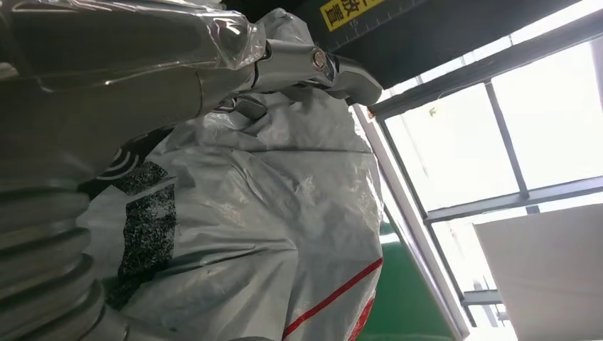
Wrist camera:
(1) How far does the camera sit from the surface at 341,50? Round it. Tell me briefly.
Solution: Roughly 30 centimetres from the viewpoint.
